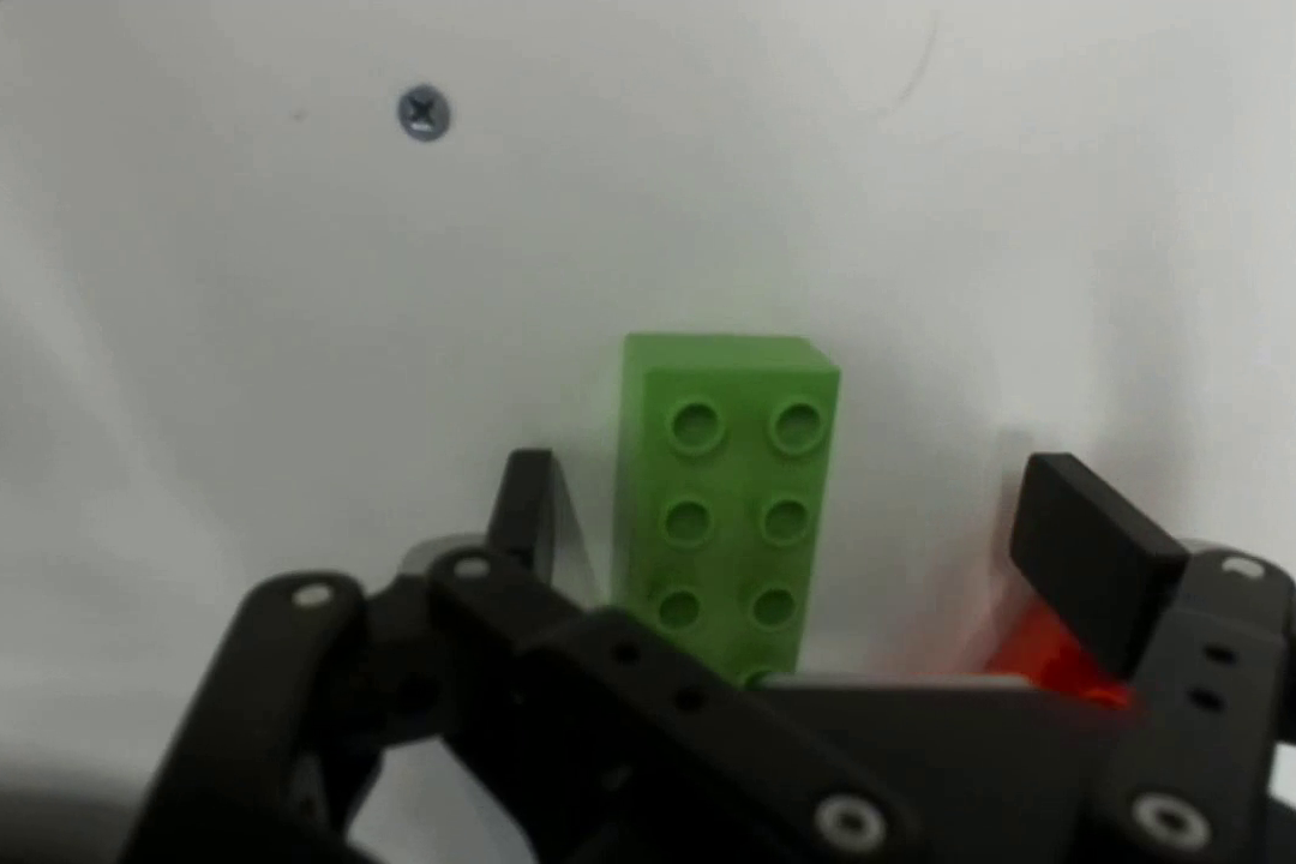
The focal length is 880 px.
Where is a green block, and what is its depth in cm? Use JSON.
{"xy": [732, 504], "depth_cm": 14.7}
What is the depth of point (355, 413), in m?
0.150
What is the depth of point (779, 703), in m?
0.090
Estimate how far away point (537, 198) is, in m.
0.141
